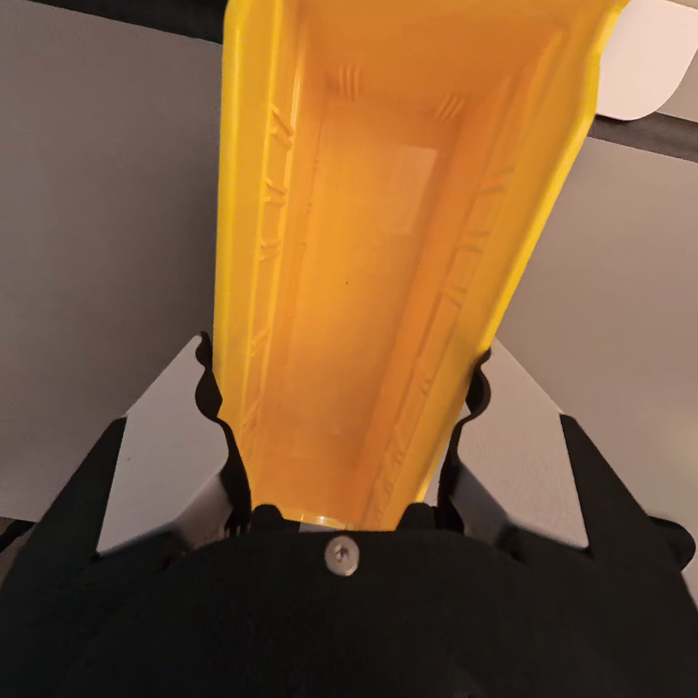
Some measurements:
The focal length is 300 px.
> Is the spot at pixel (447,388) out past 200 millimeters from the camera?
no
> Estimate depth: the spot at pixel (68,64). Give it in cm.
22.4 centimeters
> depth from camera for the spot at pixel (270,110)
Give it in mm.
112 millimeters
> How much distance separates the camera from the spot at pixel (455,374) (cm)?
12.5 centimeters
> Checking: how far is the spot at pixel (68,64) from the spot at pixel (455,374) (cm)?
35.7 centimeters
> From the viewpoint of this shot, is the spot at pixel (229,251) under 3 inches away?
no
